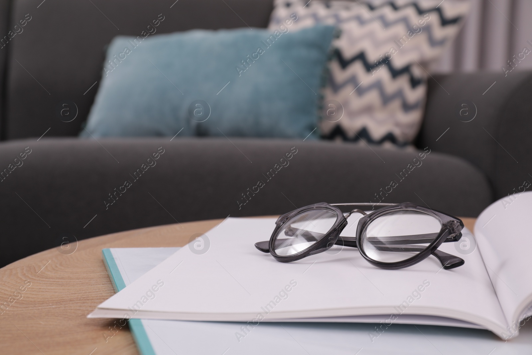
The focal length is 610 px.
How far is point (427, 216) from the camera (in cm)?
41.7
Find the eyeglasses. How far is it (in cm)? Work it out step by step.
Position in the image: (371, 237)
Opposite edges: (258, 242), (461, 236)
Apparent span = √((461 − 258)² + (242 − 236)²) = 203 px
Actual span ≈ 13.9 cm
Distance = focal length × actual span / apparent span = 610 × 13.9 / 203 = 41.8 cm
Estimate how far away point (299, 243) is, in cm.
42.9
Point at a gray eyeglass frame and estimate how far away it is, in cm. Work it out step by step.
Position in the image: (366, 218)
Opposite edges: (258, 242), (461, 237)
Apparent span = √((461 − 258)² + (242 − 237)²) = 203 px
Actual span ≈ 13.8 cm
Distance = focal length × actual span / apparent span = 610 × 13.8 / 203 = 41.5 cm
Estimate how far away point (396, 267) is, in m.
0.387
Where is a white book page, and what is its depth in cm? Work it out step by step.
Position in the image: (299, 284)
Opposite edges: (101, 304), (494, 294)
Apparent span = √((494 − 101)² + (304 − 294)²) = 393 px
Actual span ≈ 23.2 cm
Distance = focal length × actual span / apparent span = 610 × 23.2 / 393 = 36.0 cm
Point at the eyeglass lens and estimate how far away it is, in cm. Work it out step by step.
Position in the image: (399, 235)
Opposite edges: (362, 246), (440, 223)
Apparent span = √((440 − 362)² + (246 − 223)²) = 81 px
Actual span ≈ 5.4 cm
Distance = focal length × actual span / apparent span = 610 × 5.4 / 81 = 40.7 cm
